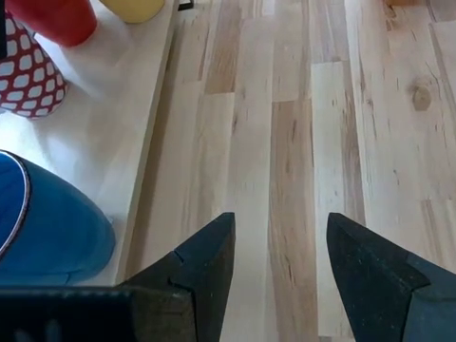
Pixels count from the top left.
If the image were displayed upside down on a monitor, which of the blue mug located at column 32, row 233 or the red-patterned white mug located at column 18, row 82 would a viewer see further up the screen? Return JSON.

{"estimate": "the blue mug"}

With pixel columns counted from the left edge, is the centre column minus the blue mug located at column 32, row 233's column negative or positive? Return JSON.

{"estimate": "positive"}

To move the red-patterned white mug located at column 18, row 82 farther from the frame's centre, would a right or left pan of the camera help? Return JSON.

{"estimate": "right"}

